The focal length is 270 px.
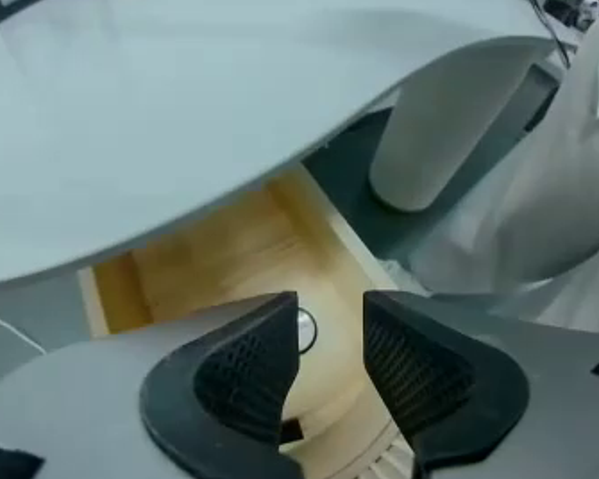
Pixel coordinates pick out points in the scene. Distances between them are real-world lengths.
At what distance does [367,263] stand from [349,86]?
15.6 cm

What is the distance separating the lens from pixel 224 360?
7.5cm

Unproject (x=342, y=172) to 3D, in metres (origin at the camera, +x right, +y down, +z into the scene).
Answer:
(0.174, -0.267, 1.059)

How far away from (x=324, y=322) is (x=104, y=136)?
0.270m

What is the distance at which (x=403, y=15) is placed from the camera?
0.633ft

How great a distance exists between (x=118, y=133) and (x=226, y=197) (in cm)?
6.2

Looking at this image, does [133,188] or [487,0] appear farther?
[487,0]

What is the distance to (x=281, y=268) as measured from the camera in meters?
0.326

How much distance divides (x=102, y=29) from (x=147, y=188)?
0.169 meters

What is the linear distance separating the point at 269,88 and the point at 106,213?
96mm

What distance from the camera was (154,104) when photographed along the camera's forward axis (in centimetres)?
11.3

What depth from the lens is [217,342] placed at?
0.074 metres

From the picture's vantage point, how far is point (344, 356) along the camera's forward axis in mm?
294

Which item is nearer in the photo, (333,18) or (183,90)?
(183,90)

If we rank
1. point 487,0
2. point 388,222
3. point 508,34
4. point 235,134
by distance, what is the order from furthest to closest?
point 388,222, point 487,0, point 508,34, point 235,134

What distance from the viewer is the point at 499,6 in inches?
11.18

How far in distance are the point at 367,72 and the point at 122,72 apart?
149mm

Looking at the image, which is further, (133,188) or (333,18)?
(333,18)

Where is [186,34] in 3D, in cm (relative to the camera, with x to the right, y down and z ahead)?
(-8.2, -13.4, 14.3)

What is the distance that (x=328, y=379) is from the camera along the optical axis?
285 millimetres

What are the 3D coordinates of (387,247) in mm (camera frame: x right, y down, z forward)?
(311, 36, 954)

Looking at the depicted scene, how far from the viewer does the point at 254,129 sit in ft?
0.367

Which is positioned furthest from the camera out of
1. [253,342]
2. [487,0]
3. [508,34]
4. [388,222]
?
[388,222]
